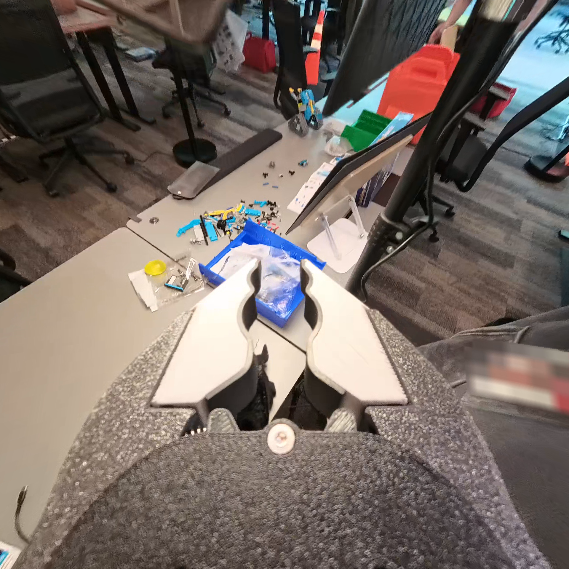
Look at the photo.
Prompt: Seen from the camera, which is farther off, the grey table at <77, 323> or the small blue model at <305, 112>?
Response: small blue model

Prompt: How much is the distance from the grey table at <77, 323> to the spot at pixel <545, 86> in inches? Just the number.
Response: 251.2

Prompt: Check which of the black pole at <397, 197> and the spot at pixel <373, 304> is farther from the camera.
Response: spot at pixel <373, 304>

